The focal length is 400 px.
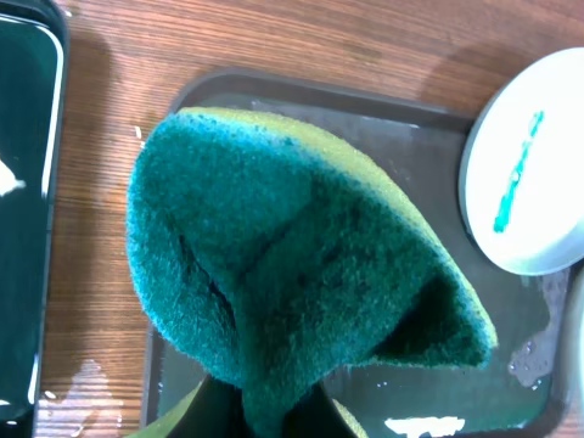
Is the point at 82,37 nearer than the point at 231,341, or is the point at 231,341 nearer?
the point at 231,341

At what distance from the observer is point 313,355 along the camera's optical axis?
69 mm

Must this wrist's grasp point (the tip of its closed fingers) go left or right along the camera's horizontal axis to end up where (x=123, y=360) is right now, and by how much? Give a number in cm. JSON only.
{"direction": "left", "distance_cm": 11.1}

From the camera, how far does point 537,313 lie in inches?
15.47

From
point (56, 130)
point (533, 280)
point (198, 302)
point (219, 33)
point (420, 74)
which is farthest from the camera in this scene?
point (533, 280)

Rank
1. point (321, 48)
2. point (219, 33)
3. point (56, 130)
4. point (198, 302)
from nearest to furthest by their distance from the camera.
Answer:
1. point (198, 302)
2. point (56, 130)
3. point (219, 33)
4. point (321, 48)

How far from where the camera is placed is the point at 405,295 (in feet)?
0.23

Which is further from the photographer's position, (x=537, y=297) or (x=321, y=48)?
(x=537, y=297)

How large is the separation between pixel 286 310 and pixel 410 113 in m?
0.28

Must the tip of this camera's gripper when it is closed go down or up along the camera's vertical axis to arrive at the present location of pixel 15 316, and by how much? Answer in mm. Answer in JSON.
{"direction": "down", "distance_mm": 29}

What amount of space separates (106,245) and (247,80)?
5.76 inches

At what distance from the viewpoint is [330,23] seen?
0.957 ft

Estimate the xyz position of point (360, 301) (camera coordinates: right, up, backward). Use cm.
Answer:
(1.2, -1.4, -6.9)

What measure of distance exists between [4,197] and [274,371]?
0.792ft

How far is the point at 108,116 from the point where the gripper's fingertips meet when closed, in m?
0.21

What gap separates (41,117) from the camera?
0.23 meters

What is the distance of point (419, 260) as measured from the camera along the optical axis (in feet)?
0.22

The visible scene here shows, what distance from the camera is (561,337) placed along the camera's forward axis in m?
0.41

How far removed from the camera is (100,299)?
25.8cm

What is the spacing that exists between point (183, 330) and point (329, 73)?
0.26m

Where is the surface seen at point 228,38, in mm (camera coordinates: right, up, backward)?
(-44, 124, -268)

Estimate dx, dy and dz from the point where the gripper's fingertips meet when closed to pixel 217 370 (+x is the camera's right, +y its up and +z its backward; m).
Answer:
(-0.007, 0.006, 0.022)

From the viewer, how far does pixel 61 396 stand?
25.7cm

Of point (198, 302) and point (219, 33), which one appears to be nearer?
point (198, 302)

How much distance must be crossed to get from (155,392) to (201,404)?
0.816 ft

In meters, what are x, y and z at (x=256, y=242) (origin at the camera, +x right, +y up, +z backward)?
(-0.007, -0.004, -0.072)

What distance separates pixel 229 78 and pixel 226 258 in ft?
0.72
